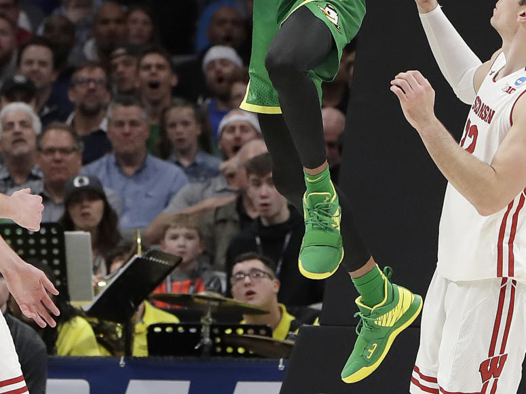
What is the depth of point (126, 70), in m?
21.594
